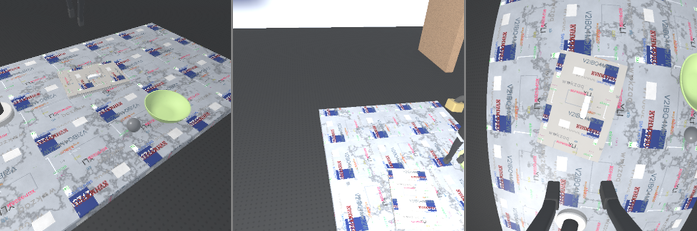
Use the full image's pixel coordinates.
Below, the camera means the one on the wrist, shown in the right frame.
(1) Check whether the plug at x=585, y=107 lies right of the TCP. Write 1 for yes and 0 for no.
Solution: 1
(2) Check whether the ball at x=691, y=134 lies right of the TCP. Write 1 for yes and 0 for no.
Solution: 1
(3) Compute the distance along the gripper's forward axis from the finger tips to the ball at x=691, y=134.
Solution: 14.1 centimeters.
